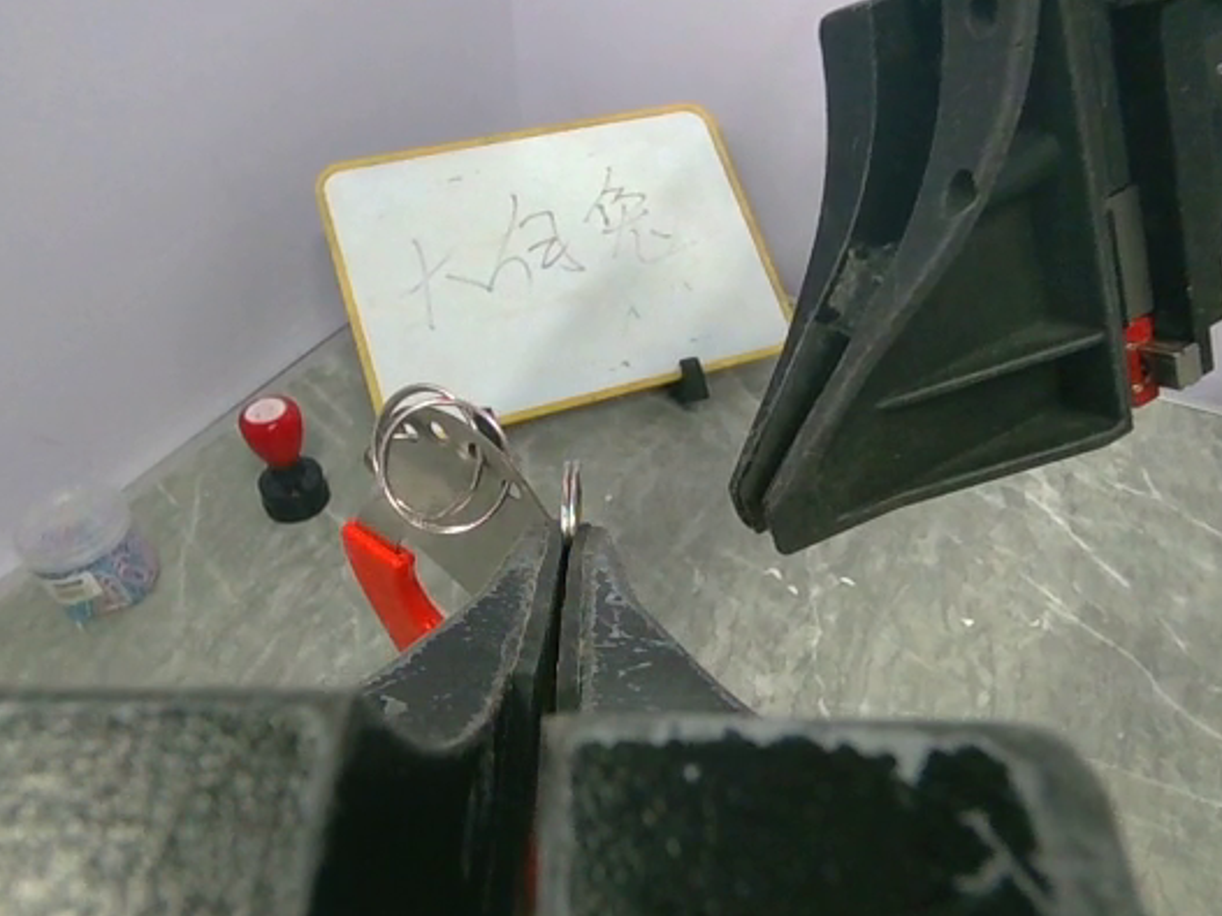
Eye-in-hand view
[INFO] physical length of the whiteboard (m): 0.296
